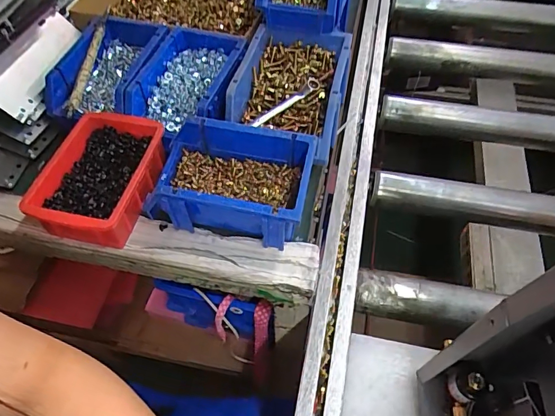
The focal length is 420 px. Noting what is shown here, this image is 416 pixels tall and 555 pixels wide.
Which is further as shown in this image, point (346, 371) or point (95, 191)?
point (95, 191)

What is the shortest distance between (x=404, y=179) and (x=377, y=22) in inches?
13.12

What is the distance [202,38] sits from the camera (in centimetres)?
54.9

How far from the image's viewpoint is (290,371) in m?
0.594

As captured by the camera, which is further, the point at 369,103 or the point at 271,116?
the point at 369,103

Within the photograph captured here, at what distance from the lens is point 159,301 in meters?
0.745

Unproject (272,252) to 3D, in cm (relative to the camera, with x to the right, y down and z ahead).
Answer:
(-0.5, 4.6, 43.0)

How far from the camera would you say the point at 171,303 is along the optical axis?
0.647 metres

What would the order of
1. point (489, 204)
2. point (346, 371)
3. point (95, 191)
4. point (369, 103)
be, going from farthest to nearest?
point (369, 103)
point (489, 204)
point (95, 191)
point (346, 371)

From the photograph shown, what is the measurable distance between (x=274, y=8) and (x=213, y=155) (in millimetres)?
207

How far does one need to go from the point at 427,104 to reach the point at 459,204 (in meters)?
0.170

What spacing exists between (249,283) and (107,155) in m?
0.220

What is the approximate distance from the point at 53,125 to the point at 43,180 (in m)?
0.101

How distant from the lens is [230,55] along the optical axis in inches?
21.06

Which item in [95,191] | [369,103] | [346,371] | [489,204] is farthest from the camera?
[369,103]

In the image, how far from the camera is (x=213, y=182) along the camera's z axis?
1.475 feet

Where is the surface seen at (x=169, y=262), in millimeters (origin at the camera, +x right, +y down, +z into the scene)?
(-109, 56, 423)

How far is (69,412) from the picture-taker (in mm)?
304

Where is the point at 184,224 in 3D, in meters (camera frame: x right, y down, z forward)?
(-0.097, 0.017, 0.433)

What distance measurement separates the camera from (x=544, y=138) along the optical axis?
59.5cm

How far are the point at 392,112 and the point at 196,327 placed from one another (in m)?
0.482

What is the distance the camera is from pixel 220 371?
0.737 meters

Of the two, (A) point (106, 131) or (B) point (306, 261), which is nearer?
(B) point (306, 261)
